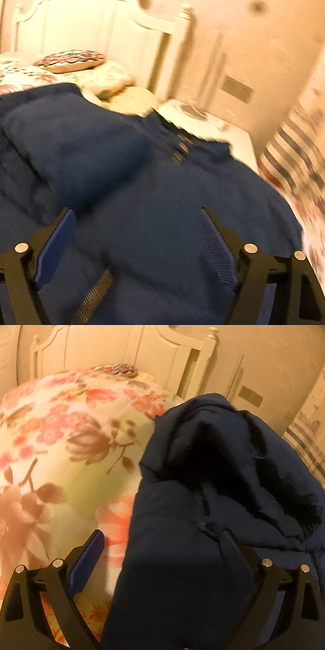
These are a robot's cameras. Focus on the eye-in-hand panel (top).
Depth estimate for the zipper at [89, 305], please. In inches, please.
4.6 inches.
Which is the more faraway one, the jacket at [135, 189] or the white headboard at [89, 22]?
The white headboard.
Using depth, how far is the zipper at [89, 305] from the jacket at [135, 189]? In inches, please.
4.9 inches.
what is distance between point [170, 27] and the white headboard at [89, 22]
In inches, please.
21.2 inches.
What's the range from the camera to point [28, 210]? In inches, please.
5.9 inches.
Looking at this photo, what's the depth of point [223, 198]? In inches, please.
9.9 inches.
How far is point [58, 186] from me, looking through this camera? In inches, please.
6.1 inches.
